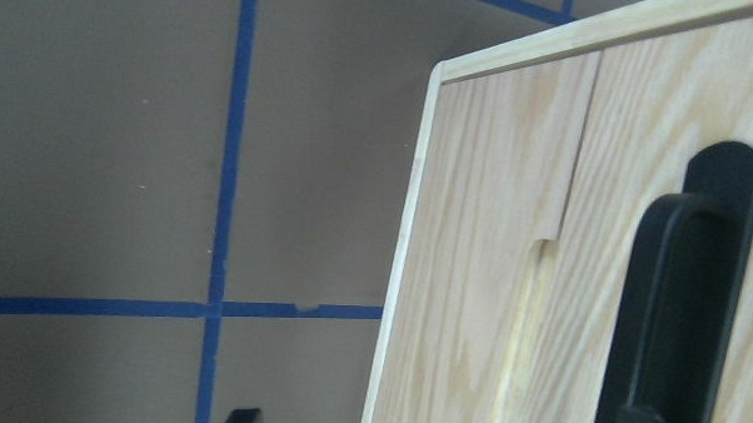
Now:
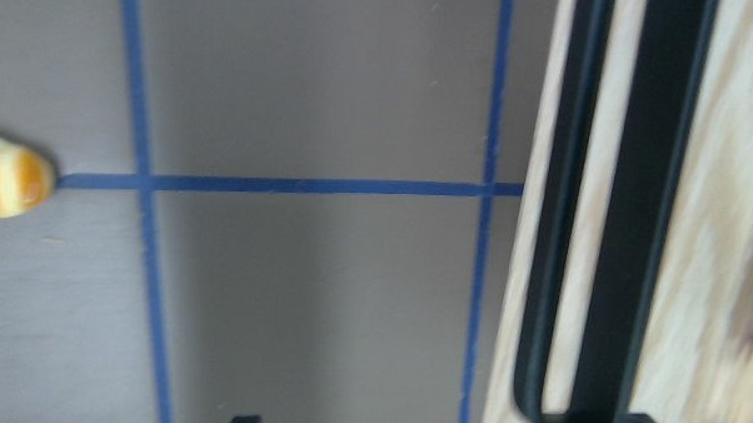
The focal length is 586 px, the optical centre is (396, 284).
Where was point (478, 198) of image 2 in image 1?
[201, 319]
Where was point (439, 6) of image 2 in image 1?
[148, 100]
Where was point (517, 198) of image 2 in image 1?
[249, 318]
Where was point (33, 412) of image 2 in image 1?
out of view
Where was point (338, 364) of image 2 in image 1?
out of view
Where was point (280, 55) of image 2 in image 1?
out of view
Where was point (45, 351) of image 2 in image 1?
out of view
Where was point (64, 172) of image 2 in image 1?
out of view
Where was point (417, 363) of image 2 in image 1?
out of view
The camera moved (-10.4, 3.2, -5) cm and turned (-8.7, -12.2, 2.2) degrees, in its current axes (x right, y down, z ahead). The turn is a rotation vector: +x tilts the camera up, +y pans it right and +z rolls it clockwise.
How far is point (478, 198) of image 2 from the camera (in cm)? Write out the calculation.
In image 1: (201, 319)
Lens distortion: small
With the camera's turn undone = (201, 319) rotated by (8.7, 12.2, -2.2) degrees = (332, 235)
Disparity in x = 332 - 478 = -146 px
Pixels from centre = 332 - 396 = -64 px
Depth = (focal length · move right - pixels from centre · move ahead) / disparity = (586 · (-10.4) - (-64) · (-5)) / (-146) = (-6094.4 - 320) / (-146) = -6414.4 / (-146) = 43.9 cm
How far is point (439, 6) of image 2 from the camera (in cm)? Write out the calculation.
In image 1: (148, 100)
Lens distortion: small
With the camera's turn undone = (148, 100) rotated by (8.7, 12.2, -2.2) degrees = (267, 20)
Disparity in x = 267 - 439 = -172 px
Pixels from centre = 267 - 396 = -129 px
Depth = (focal length · move right - pixels from centre · move ahead) / disparity = (586 · (-10.4) - (-129) · (-5)) / (-172) = (-6094.4 - 645) / (-172) = -6739.4 / (-172) = 39.2 cm
